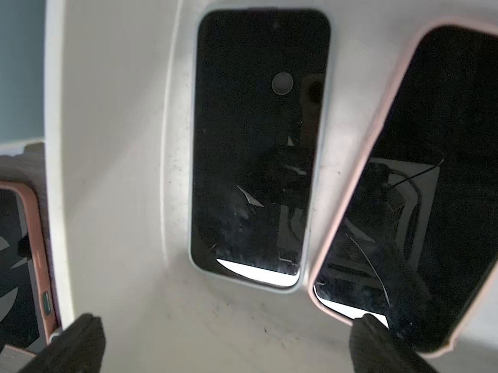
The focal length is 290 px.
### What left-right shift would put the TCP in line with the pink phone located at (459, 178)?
Close to 10.5 centimetres right.

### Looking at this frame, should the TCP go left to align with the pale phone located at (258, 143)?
Nope

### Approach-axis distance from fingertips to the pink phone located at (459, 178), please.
Approximately 5.7 centimetres.

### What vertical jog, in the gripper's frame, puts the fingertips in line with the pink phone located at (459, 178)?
2.0 centimetres up in the wrist view.

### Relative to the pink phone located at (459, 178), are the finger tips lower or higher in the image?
In the image, the finger tips appear lower than the pink phone located at (459, 178).

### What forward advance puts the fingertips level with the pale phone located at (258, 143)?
Roughly 8.7 centimetres ahead of the tips.

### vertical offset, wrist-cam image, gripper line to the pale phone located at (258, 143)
Nudge it 2.3 centimetres up.

